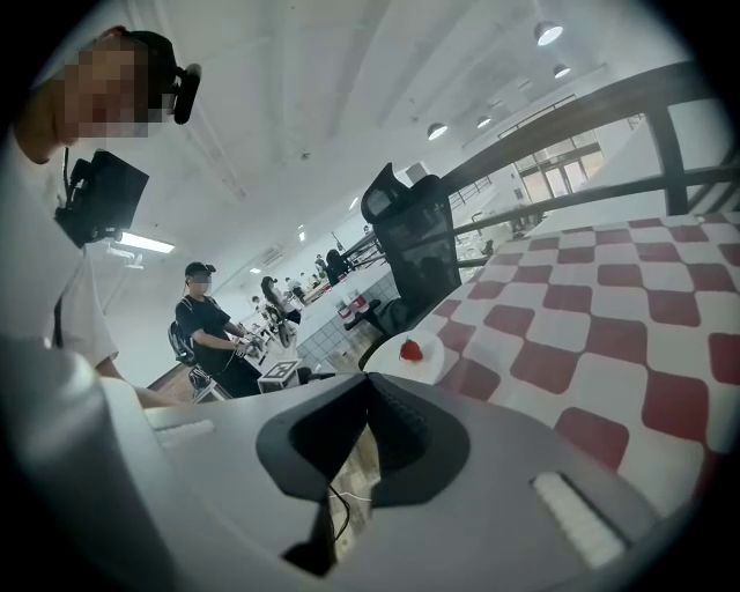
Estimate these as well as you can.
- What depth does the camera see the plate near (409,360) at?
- 30.1 cm.
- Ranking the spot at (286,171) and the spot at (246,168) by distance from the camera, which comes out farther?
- The spot at (286,171).
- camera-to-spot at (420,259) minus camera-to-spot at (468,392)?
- 58.0 cm.
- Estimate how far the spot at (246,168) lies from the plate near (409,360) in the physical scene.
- 437.8 cm.
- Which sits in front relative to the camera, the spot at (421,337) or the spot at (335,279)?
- The spot at (421,337).
